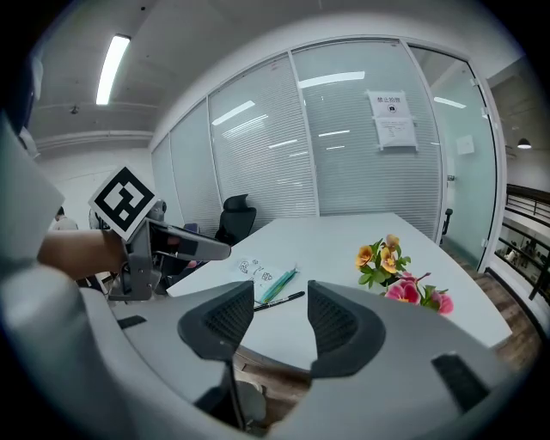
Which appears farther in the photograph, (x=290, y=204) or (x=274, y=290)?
(x=290, y=204)

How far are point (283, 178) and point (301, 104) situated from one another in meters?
0.664

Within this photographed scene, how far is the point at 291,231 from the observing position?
82.0 centimetres

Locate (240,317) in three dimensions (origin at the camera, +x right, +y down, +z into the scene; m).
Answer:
(-0.029, 0.075, 0.082)

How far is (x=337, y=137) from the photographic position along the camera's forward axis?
86.4 cm

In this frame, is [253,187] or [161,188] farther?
[161,188]

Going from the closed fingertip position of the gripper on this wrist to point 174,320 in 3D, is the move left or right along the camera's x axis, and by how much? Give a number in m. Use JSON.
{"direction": "left", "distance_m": 0.043}

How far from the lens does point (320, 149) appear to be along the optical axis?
94.2cm

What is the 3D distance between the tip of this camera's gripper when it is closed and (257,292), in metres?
0.282

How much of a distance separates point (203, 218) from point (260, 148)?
1297 millimetres

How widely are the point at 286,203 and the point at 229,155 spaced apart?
82.7 centimetres

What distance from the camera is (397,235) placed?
0.494 metres

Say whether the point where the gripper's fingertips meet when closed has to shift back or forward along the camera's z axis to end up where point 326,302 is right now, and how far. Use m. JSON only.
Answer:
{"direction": "back", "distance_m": 0.030}

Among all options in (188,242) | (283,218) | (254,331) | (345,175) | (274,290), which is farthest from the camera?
(283,218)

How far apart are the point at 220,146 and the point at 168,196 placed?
1.673 metres

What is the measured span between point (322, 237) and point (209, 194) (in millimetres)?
1504

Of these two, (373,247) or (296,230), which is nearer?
(373,247)

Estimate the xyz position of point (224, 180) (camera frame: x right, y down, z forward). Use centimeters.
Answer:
(-61.0, -42.9, 138.9)

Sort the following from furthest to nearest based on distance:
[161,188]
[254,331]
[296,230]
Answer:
[161,188] → [296,230] → [254,331]

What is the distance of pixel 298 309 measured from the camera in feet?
0.903

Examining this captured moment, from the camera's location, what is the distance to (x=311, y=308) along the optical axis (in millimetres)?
96

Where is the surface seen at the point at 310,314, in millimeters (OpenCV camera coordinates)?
(28, 83, 96)

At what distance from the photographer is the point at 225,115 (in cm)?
116.5

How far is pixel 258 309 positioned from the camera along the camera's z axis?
28.7cm

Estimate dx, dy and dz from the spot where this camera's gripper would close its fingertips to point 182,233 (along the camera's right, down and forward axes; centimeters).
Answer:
(-11.6, -3.4, 3.8)

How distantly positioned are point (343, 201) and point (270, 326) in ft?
3.239

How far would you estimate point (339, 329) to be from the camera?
0.060 metres
